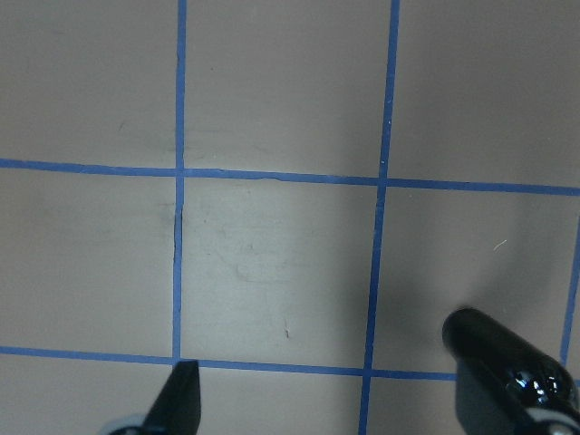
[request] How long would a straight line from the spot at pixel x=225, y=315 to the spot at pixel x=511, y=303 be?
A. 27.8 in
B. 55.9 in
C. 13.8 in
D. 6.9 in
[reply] C
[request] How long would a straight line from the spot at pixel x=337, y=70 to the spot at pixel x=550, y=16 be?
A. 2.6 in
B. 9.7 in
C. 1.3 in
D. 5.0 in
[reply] B
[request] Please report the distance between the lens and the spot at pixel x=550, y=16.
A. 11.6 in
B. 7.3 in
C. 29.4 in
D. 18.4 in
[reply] D
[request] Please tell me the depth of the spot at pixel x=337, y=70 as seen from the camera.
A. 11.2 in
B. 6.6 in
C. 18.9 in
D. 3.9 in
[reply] C
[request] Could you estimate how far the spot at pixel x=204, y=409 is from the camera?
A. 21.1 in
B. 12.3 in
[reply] A
